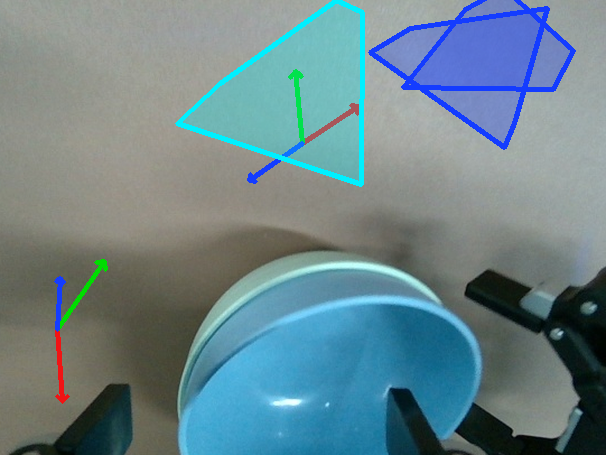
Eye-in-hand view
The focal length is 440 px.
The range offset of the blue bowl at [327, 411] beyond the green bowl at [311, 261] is 6 centimeters.
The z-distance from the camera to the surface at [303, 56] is 20 centimeters.
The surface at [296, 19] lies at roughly 19 centimeters from the camera.
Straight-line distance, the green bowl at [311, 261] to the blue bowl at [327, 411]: 11 centimeters.
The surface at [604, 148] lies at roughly 26 centimeters from the camera.
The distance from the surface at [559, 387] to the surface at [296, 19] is 31 centimeters.
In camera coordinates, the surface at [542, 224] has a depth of 26 centimeters.
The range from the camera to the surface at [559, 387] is 32 centimeters.
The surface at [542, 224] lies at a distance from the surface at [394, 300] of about 15 centimeters.
